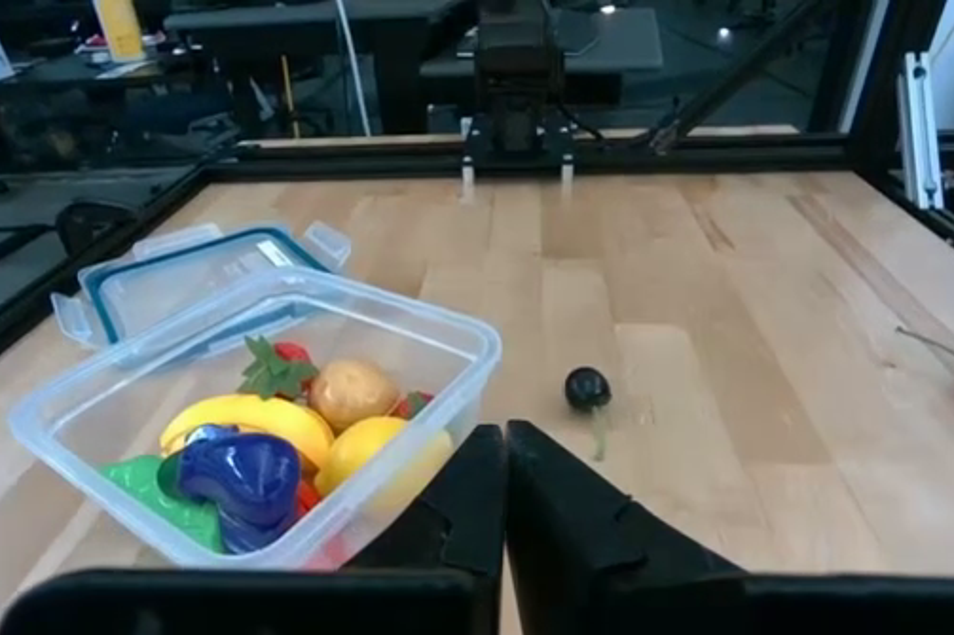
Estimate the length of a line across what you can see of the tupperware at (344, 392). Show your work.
Real size ≈ 17.3 cm
Endpoints: (113, 515), (478, 322)
Size in pixels = √((478 - 113)² + (515 - 322)²) = 413 px
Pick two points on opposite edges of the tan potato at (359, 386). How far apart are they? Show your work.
Real size ≈ 3.7 cm
Endpoints: (325, 418), (378, 369)
Size in pixels = √((378 - 325)² + (418 - 369)²) = 72 px
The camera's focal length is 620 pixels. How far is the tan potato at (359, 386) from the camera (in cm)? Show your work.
Distance from the camera = focal length × real size / size in pixels = 620 × 3.7 / 72 = 31.9 cm
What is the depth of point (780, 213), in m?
0.563
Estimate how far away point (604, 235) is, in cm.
53.8
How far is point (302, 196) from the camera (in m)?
0.661
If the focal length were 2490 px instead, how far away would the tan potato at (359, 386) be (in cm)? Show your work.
Distance from the camera = focal length × real size / size in pixels = 2490 × 3.7 / 72 = 128.0 cm
